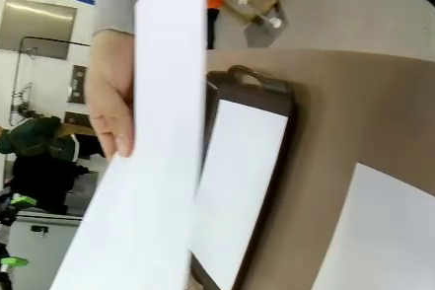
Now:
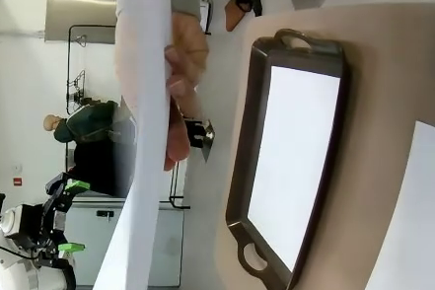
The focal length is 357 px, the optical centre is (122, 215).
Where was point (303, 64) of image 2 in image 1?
[252, 101]
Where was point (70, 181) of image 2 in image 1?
[17, 195]
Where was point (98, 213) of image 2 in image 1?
[32, 228]
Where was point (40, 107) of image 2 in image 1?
out of view
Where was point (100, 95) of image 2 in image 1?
[44, 109]
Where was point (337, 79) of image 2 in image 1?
[285, 118]
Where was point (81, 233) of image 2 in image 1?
[17, 247]
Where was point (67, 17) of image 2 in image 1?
[21, 27]
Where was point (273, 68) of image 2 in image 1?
[222, 102]
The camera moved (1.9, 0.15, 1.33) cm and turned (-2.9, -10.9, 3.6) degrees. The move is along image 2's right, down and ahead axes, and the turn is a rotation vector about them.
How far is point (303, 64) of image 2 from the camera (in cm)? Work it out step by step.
Same point in image 1: (252, 101)
Lens distortion: too large to triangulate
Depth by eye ~ 45.6 cm
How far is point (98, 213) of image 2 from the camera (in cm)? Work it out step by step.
Same point in image 1: (32, 228)
Lens distortion: small
Without the rotation = (32, 228) rotated by (2.9, 10.9, -3.6) degrees = (102, 213)
Shift in x = 102 - 98 = 4 px, too small to triangulate
Depth by eye ~ 475.2 cm
